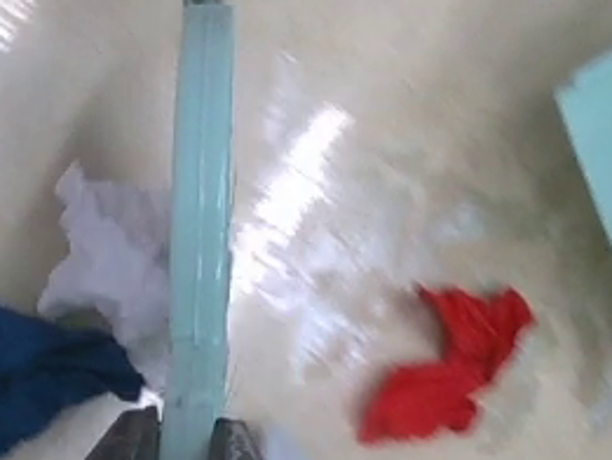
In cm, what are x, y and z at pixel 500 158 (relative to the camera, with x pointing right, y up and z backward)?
(7.6, 2.8, -36.8)

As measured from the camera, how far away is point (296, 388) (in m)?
0.321

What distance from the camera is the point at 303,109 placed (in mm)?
329

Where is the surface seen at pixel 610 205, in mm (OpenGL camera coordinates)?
(106, 8, -331)

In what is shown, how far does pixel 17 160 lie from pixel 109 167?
2.9cm

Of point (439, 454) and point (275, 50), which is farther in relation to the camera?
point (439, 454)

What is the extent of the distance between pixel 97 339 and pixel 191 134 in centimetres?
13.3

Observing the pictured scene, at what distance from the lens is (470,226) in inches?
14.14

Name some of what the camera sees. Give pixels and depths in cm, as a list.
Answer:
- red scrap (451, 367): 34.5 cm
- white scrap (111, 249): 27.5 cm
- brush (200, 210): 15.6 cm

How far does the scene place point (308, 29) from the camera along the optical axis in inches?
13.08

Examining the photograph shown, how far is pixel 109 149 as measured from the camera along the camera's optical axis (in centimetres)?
29.6

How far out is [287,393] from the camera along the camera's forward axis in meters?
0.319

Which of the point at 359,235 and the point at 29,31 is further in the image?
the point at 359,235

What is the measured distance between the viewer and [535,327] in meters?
0.371

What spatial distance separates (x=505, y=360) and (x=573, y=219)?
0.069 meters

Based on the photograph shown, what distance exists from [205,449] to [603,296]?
0.972 feet

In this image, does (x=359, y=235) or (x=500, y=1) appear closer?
(x=359, y=235)

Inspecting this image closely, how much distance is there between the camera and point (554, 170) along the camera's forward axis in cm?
38.0
